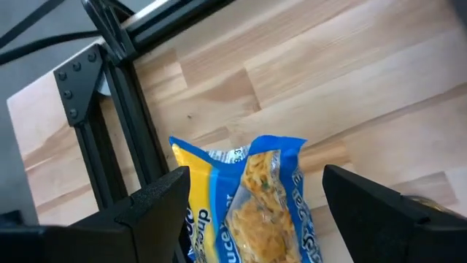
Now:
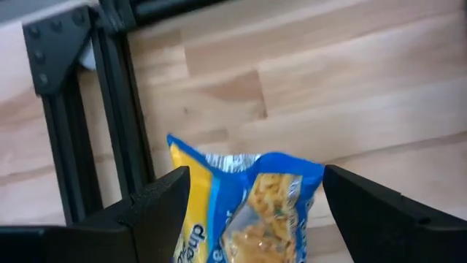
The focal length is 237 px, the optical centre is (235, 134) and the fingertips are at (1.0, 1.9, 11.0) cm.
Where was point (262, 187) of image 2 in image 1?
[251, 167]
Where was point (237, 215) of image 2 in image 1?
[235, 197]
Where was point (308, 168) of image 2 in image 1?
[288, 142]
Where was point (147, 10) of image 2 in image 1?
[144, 37]
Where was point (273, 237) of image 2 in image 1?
[266, 209]
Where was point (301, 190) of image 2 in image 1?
[281, 161]
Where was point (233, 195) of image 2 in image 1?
[233, 181]
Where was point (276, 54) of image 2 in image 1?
[260, 50]
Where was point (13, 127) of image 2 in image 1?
[57, 157]
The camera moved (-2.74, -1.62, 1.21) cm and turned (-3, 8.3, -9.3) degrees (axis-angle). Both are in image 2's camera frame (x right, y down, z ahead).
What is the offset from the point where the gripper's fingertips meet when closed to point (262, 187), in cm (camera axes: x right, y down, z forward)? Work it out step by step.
Same point in image 1: (251, 167)
Lens distortion: small
Corrected for the turn = (251, 167) rotated by (3, -8.3, 9.3) degrees = (212, 154)
Disparity in x = 212 - 262 = -50 px
Pixels from centre = 212 - 235 = -23 px
Depth = (focal length * move right - pixels from centre * move ahead) / disparity = (237 * (-2.74) - (-23) * 1.21) / (-50) = (-649.38 - (-27.83)) / (-50) = -621.55 / (-50) = 12.4 cm
Right of the camera = (x - centre x) * depth / focal length = (262 - 235) * 12.4 / 237 = 1.4 cm
Down from the camera = (y - centre y) * depth / focal length = (187 - 134) * 12.4 / 237 = 2.8 cm
Offset = (right, down, depth) - fingertips = (1.4, 2.8, 12.4) - (1.0, 1.9, 11.0) = (0.4, 0.9, 1.4) cm
Between the fingers? maybe
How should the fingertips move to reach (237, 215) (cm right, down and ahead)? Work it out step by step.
Same point in image 1: (235, 197)
Lens distortion: small
Corrected for the turn = (235, 197) rotated by (3, -8.3, 9.3) degrees = (192, 181)
Disparity in x = 192 - 237 = -45 px
Pixels from centre = 192 - 235 = -43 px
Depth = (focal length * move right - pixels from centre * move ahead) / disparity = (237 * (-2.74) - (-43) * 1.21) / (-45) = (-649.38 - (-52.03)) / (-45) = -597.35 / (-45) = 13.3 cm
Right of the camera = (x - centre x) * depth / focal length = (237 - 235) * 13.3 / 237 = 0.1 cm
Down from the camera = (y - centre y) * depth / focal length = (215 - 134) * 13.3 / 237 = 4.5 cm
Offset = (right, down, depth) - fingertips = (0.1, 4.5, 13.3) - (1.0, 1.9, 11.0) = (-0.9, 2.6, 2.3) cm
Between the fingers? no
